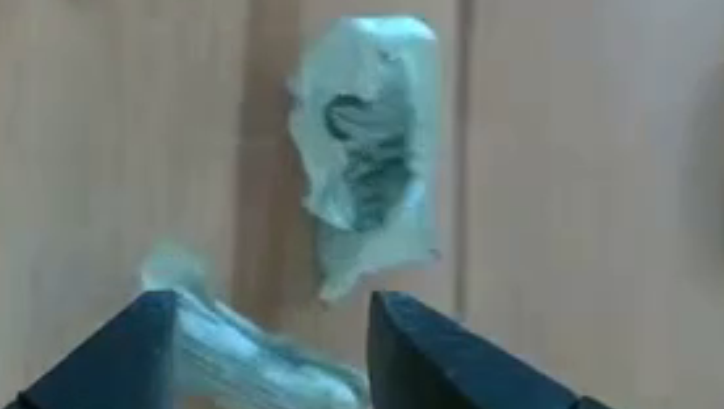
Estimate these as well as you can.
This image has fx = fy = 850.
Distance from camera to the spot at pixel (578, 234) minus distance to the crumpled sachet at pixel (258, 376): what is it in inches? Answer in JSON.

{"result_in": 1.2}

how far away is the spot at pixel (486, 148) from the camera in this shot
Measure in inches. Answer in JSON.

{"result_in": 7.0}

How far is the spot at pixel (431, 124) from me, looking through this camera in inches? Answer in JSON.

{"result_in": 6.7}

